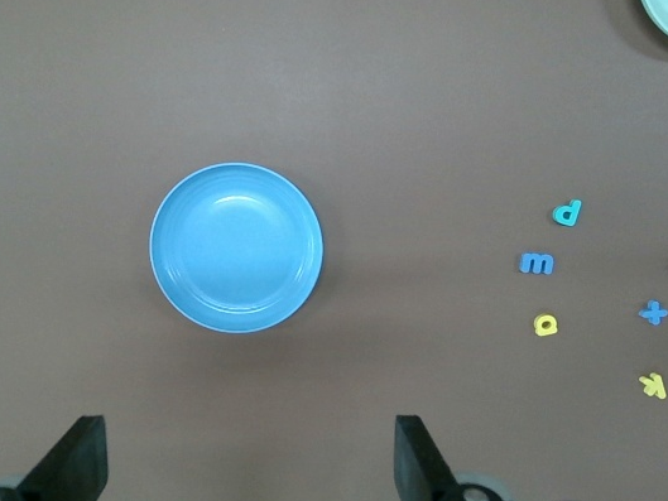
Give me the width of the round mid-blue glossy plate at pixel (235,235), please. (Unit: cm)
Answer:
20
From where this photo was taken, how far away is the blue plus in cm?
Answer:
59
The round mid-blue glossy plate at pixel (235,235) is how far from the camera in cm?
Answer:
58
